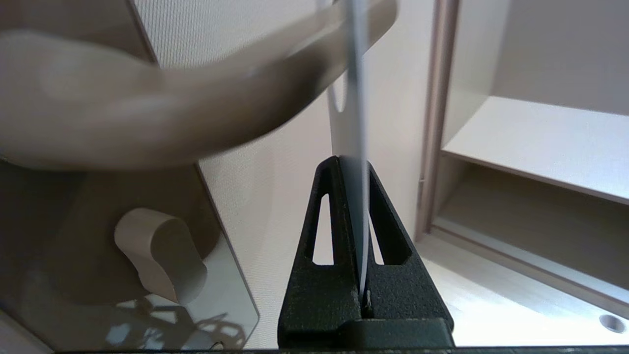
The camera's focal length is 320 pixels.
**Question:** Less than 2000 mm from the camera: is that where the spot at pixel (581, 86) is? (yes/no)
**Answer:** yes

**Question:** What distance separates the spot at pixel (473, 197) from the spot at pixel (531, 298) (millimeters)?
**Answer:** Straight line: 391 mm.

**Question:** I'd like to know which is nearer the camera: the spot at pixel (463, 102) or the spot at pixel (473, 197).
**Answer:** The spot at pixel (463, 102) is closer to the camera.

**Question:** What's the distance from my viewpoint to the spot at pixel (485, 192) (millimeters)?
**Answer:** 1229 mm.

